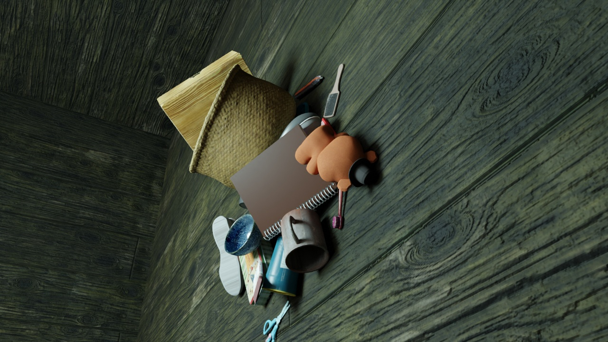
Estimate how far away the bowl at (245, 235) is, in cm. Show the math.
Edges: (243, 215), (243, 255)
Physical size ~ 10.4 cm
Apparent size = 255 - 215 = 40 px
Focal length ~ 440 px
Depth = focal length * physical size / apparent size = 440 * 10.4 / 40 = 114.4 cm
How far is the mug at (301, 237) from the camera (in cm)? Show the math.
Edges: (303, 208), (303, 273)
Physical size ~ 13.4 cm
Apparent size = 273 - 208 = 65 px
Depth = focal length * physical size / apparent size = 440 * 13.4 / 65 = 90.7 cm
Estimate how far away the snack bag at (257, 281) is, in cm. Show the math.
Edges: (261, 261), (253, 299)
Physical size ~ 8.9 cm
Apparent size = sqrt((261 - 253)**2 + (299 - 261)**2) = 39 px
Depth = focal length * physical size / apparent size = 440 * 8.9 / 39 = 100.4 cm
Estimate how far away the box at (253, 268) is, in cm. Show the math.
Edges: (262, 239), (258, 304)
Physical size ~ 17.4 cm
Apparent size = sqrt((262 - 258)**2 + (304 - 239)**2) = 65 px
Depth = focal length * physical size / apparent size = 440 * 17.4 / 65 = 117.8 cm
